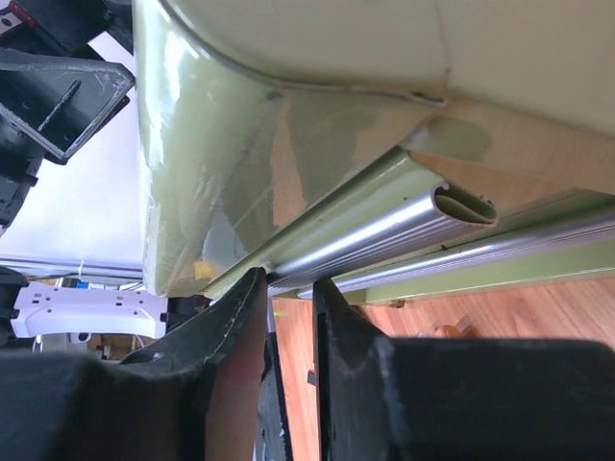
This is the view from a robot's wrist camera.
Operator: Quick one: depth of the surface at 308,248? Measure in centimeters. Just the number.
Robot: 10.9
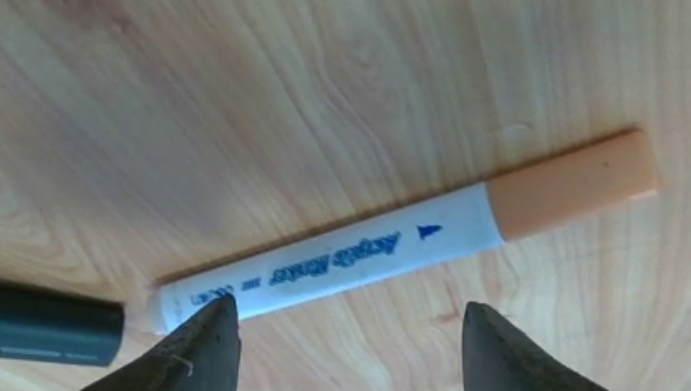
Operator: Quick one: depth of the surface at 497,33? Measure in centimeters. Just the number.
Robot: 11.0
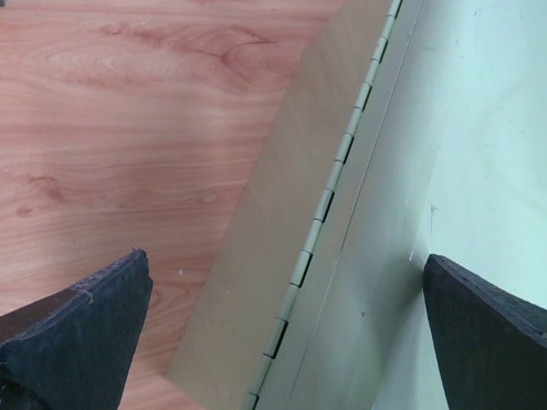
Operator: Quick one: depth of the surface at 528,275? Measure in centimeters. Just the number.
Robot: 17.6
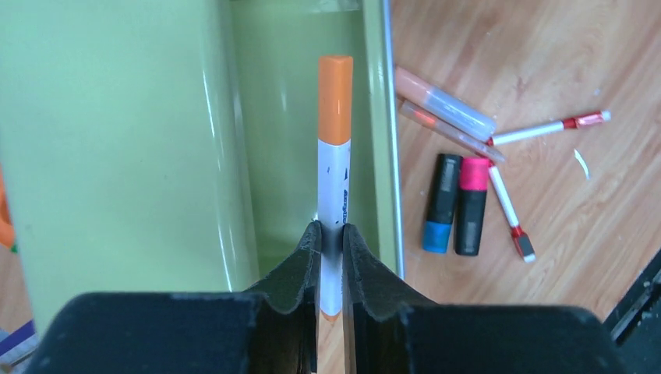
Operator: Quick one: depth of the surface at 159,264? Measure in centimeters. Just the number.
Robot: 21.5
